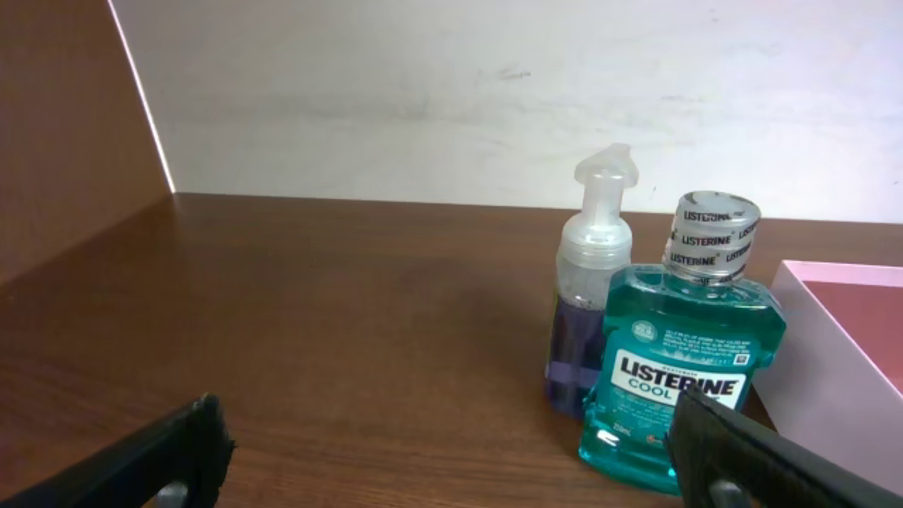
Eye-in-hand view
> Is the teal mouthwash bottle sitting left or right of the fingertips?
My answer: right.
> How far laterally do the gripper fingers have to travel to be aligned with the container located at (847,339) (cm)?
Just about 20.7 centimetres to the right.
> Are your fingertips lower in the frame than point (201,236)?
Yep.
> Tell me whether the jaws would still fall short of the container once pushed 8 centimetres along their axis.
Yep.
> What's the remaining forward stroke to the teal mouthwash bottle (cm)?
That'd be 10.2 centimetres.
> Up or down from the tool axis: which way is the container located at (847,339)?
It's down.
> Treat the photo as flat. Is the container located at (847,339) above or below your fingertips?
In the photo, the container located at (847,339) is above the fingertips.
